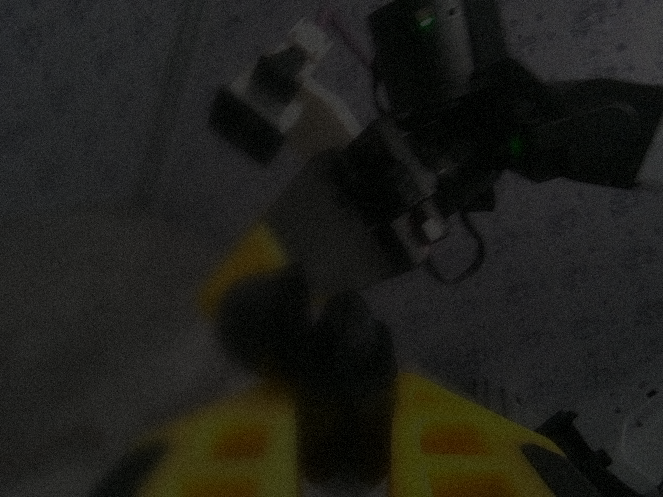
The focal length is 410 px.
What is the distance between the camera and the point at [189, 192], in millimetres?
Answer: Its depth is about 815mm.
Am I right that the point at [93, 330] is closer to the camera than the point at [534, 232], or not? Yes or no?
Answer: Yes.
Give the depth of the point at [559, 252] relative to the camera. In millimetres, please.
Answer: That's 628mm.
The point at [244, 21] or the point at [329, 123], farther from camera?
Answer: The point at [244, 21] is further away.
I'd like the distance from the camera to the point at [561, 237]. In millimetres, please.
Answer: Around 623mm.
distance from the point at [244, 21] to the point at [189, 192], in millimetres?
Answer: Around 334mm, point to point.
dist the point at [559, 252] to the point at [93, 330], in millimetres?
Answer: Just about 646mm.
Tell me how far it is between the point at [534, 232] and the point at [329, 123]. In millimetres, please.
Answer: Just about 530mm.
